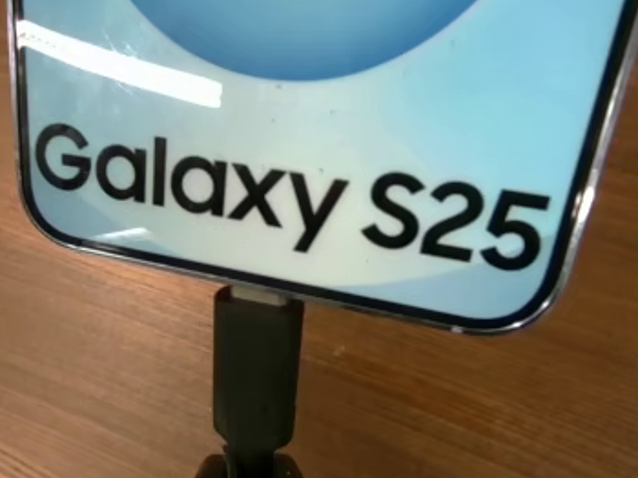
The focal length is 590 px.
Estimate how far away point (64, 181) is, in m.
0.073
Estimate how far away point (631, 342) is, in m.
0.295
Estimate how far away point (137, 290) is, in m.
0.370
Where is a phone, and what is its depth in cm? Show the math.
Position in the image: (316, 108)
Opposite edges: (19, 135), (609, 135)
Size in the image = 609 − 19 = 590 px
Actual size ≈ 6.5 cm
Distance = focal length × actual size ÷ size in the image = 590 × 6.5 ÷ 590 = 6.5 cm
